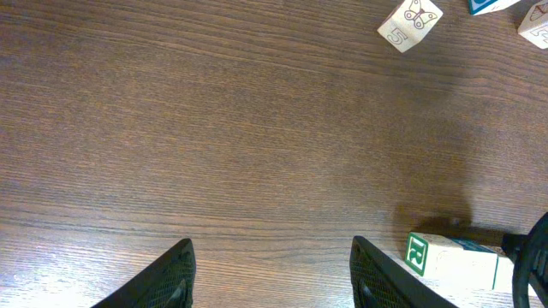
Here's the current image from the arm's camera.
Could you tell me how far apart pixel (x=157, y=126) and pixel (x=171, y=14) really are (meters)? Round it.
about 0.10 m
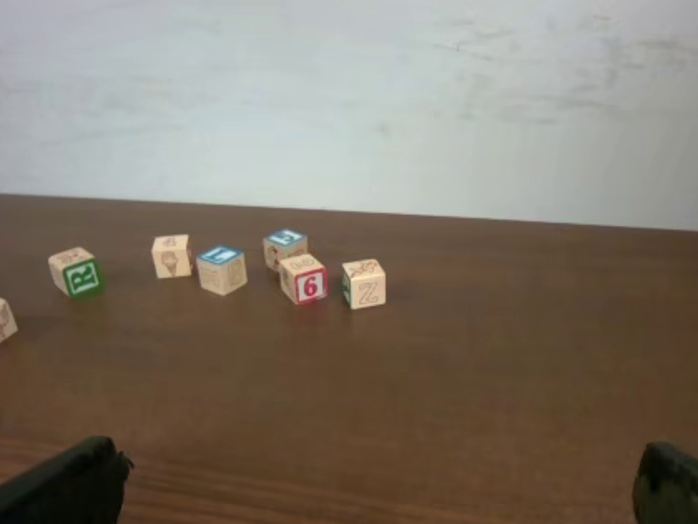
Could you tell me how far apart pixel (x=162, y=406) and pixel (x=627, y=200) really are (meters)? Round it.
about 0.51 m
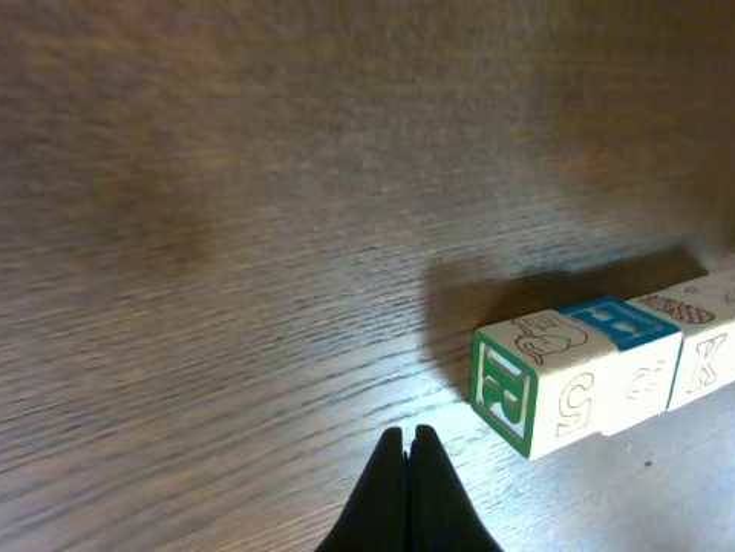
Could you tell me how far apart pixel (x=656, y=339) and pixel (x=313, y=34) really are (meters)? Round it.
about 0.13 m
